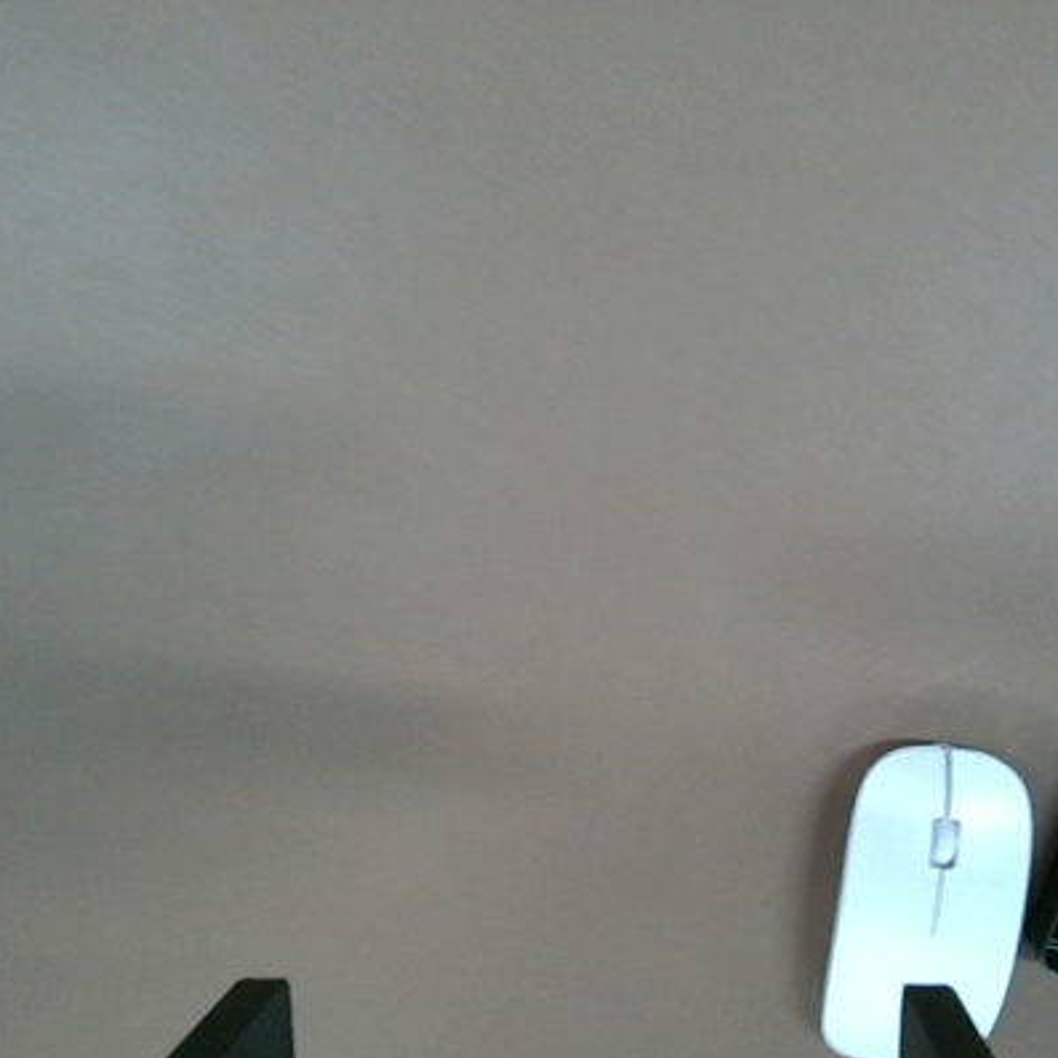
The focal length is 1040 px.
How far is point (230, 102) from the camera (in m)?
0.280
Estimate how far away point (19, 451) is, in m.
0.300
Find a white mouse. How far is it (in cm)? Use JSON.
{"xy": [939, 827], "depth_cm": 31.1}
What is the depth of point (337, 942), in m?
0.338
